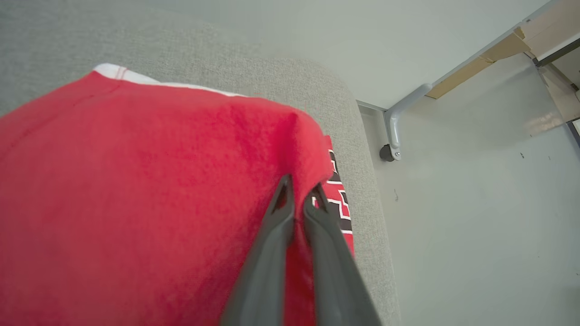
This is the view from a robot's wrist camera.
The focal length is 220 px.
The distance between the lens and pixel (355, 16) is 483 millimetres.
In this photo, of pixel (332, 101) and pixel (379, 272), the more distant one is pixel (332, 101).
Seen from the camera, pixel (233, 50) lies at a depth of 250 millimetres.
